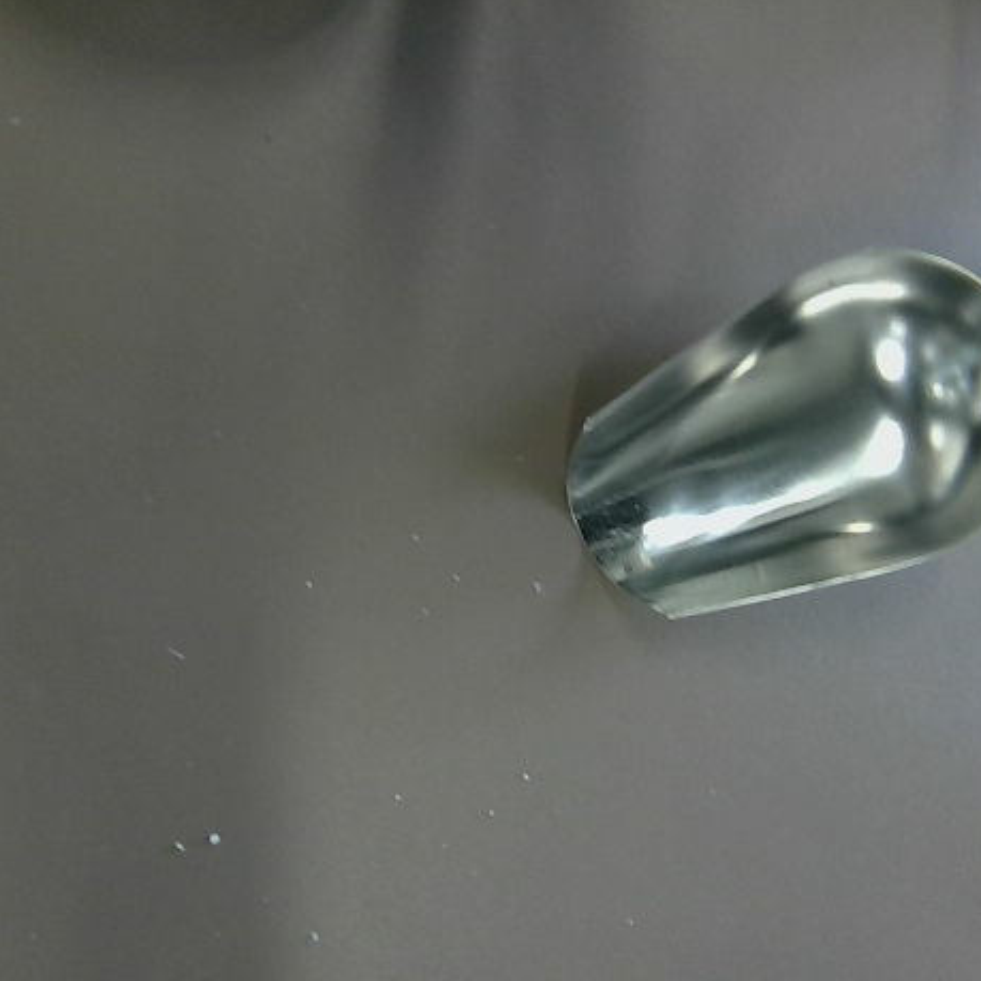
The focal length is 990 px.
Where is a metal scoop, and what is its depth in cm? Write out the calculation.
Position in the image: (830, 441)
Endpoints: (835, 261), (971, 532)
Apparent span = sqrt((971 - 835)^2 + (532 - 261)^2) = 303 px
Physical span ≈ 9.5 cm
Depth = focal length * physical span / apparent span = 990 * 9.5 / 303 = 31.0 cm
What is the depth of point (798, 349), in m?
0.313
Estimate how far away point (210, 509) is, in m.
0.318
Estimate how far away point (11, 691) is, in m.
0.309
